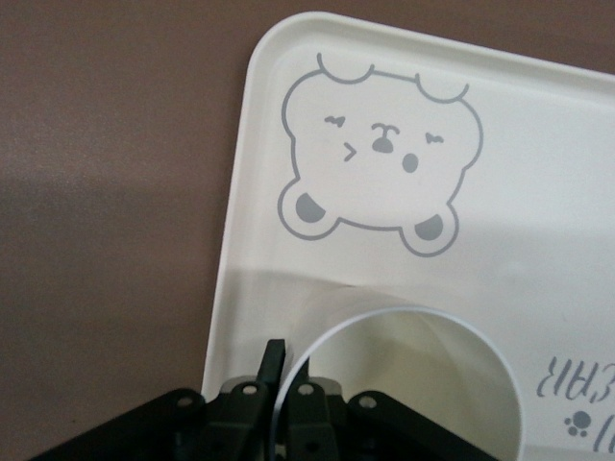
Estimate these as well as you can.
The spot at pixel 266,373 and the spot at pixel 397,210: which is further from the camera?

spot at pixel 397,210

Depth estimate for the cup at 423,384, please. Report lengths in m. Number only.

0.179

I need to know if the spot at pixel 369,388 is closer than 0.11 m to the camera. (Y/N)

N.

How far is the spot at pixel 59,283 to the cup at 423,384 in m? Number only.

0.183

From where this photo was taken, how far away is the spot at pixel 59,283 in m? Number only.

0.179

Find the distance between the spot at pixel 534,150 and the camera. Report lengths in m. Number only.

0.195

